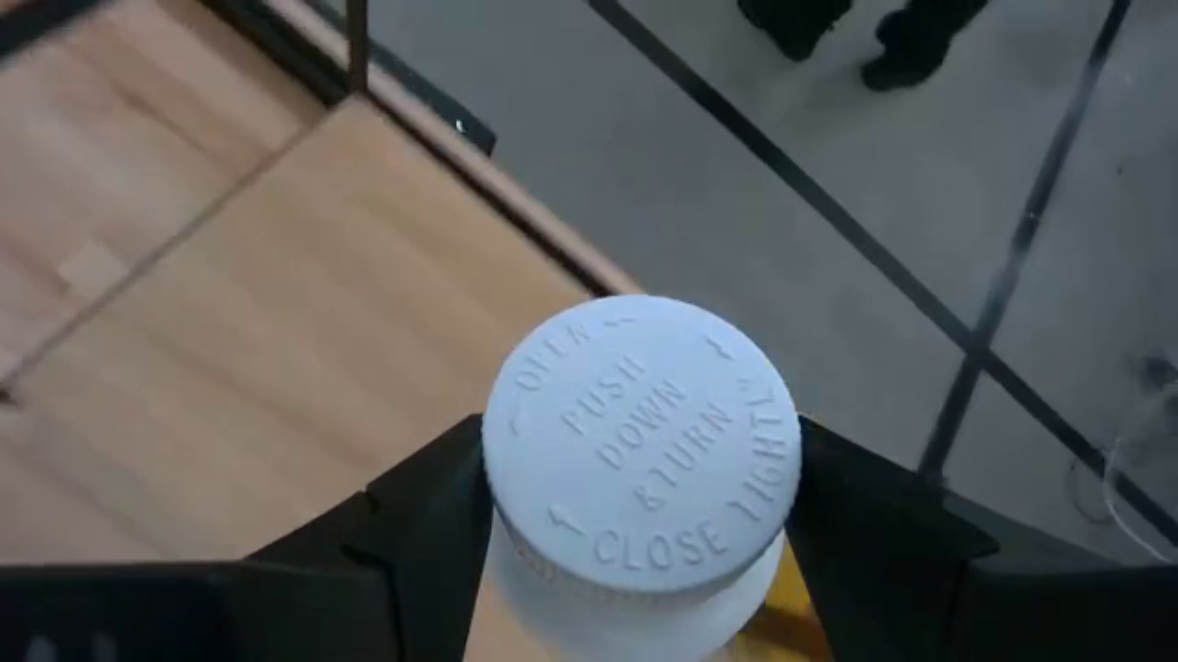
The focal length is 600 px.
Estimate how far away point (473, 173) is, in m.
0.331
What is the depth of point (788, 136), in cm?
160.0
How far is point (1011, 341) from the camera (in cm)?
174.1
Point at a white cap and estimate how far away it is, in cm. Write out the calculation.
Position in the image: (645, 434)
Edge pixels: (488, 478), (797, 478)
Span in the image = 797 - 488 = 309 px
Physical span ≈ 4.7 cm
Depth = focal length × physical span / span in the image = 600 × 4.7 / 309 = 9.1 cm
